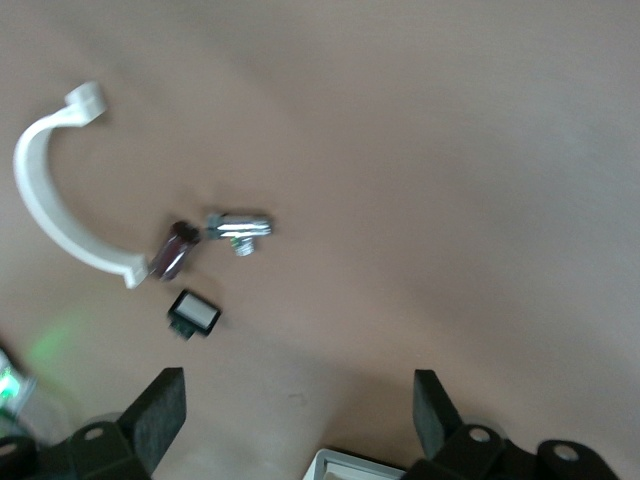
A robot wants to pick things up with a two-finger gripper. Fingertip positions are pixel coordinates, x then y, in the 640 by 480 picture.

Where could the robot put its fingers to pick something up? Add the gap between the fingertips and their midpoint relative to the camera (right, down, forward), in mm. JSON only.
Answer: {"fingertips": [[18, 191], [73, 199]], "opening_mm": 59, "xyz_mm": [-274, -48, 379]}

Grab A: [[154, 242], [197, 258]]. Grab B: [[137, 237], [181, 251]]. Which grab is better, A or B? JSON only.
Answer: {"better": "A", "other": "finger_hits_object"}

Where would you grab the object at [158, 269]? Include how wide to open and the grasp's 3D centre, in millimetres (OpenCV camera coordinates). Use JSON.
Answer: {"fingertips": [[157, 235], [199, 260]], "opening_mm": 48, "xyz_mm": [-144, 4, 388]}

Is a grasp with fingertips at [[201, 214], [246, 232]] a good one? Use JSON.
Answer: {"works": false, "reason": "finger_hits_object"}

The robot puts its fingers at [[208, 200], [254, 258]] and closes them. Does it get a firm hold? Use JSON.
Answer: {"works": true}

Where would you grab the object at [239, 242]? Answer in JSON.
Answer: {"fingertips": [[239, 204], [245, 257]]}

